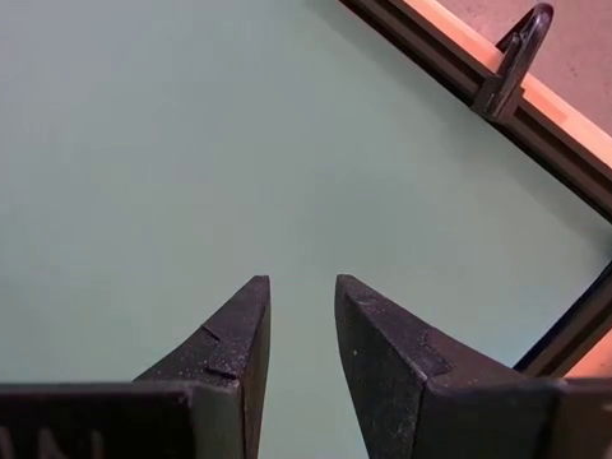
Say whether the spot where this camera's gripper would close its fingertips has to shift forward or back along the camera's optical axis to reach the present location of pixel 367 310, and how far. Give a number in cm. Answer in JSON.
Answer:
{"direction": "back", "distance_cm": 2.5}

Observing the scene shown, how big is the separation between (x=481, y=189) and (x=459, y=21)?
124 millimetres

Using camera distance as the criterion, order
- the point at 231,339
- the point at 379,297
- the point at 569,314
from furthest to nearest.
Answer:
1. the point at 569,314
2. the point at 379,297
3. the point at 231,339

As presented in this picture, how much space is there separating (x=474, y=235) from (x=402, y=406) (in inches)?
9.68

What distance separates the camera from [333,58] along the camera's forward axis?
308 millimetres

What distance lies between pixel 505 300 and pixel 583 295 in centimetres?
5.0

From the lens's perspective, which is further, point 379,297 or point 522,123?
point 522,123

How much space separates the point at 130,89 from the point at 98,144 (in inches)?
1.98

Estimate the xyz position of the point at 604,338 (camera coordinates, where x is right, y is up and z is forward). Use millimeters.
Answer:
(198, -72, 289)

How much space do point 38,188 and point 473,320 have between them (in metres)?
0.346

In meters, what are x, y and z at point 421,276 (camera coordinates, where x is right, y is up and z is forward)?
(0.080, -0.032, 0.296)

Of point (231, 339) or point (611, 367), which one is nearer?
point (231, 339)

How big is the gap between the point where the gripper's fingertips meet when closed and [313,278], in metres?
0.192

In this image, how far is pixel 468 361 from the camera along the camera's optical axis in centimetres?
6.5

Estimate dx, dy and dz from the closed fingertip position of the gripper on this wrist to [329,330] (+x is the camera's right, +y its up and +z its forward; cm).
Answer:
(1.4, -5.3, 18.8)

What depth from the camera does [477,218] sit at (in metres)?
0.295

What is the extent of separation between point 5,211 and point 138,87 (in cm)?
15.1

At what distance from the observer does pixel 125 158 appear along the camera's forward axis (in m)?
0.316

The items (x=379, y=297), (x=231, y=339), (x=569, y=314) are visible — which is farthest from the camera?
(x=569, y=314)

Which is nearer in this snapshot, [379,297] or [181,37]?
[379,297]

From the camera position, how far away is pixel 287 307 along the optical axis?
0.988 ft

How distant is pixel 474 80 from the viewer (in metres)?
0.290

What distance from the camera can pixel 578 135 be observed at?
28.9 cm

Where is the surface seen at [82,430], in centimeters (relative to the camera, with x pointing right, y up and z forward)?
(-1.9, -1.7, 3.4)

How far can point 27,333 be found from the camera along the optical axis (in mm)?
316

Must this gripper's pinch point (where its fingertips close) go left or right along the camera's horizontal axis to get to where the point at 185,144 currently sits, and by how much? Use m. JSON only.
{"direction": "left", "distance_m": 0.095}

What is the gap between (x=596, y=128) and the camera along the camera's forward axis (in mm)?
301
